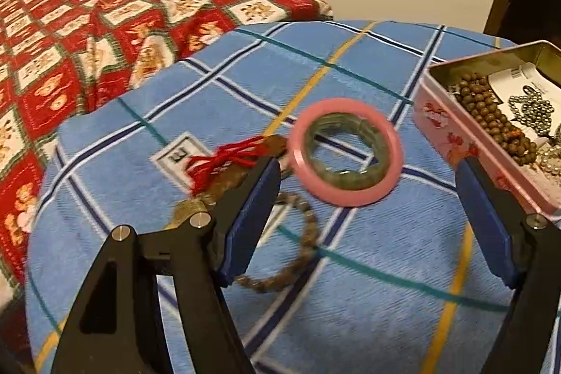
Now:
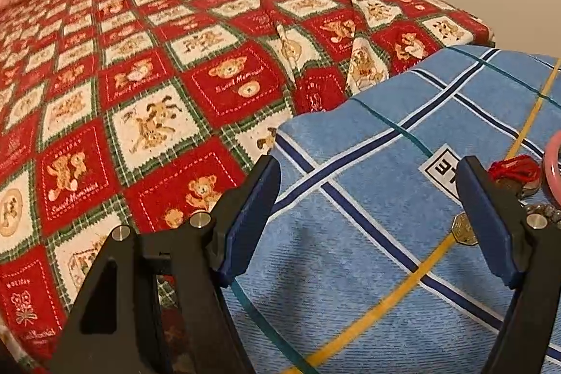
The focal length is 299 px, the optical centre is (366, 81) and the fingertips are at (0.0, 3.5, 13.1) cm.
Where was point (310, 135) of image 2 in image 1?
[69, 135]
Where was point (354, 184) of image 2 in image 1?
[88, 176]
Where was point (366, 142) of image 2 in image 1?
[106, 137]
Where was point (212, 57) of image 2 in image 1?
[40, 79]
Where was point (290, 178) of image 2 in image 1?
[52, 176]
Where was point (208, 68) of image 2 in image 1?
[35, 89]
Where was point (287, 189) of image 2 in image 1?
[49, 185]
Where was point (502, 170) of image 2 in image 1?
[225, 155]
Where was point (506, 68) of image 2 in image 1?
[291, 41]
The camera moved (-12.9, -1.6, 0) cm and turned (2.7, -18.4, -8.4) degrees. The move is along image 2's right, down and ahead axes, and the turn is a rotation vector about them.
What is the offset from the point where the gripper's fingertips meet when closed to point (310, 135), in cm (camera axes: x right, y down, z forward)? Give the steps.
Same point in image 1: (69, 135)
Lens distortion: too large to triangulate
Depth by eye: about 18.8 cm
Right of the camera: about -3.7 cm
Down from the camera: about 3.4 cm
From the fingertips = (right, down, depth) - fingertips = (-3.7, 3.4, 18.8) - (0.0, 3.5, 13.1) = (-3.7, -0.1, 5.7) cm
Is that point where the fingertips would close? no
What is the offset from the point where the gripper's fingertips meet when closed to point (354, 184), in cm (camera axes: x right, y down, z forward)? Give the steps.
Same point in image 1: (88, 176)
Lens distortion: too large to triangulate
Depth by eye: about 16.6 cm
Right of the camera: about -0.7 cm
Down from the camera: about 5.9 cm
From the fingertips = (right, down, depth) - fingertips = (-0.7, 5.9, 16.6) - (0.0, 3.5, 13.1) = (-0.7, 2.4, 3.5) cm
Is that point where the fingertips would close? no
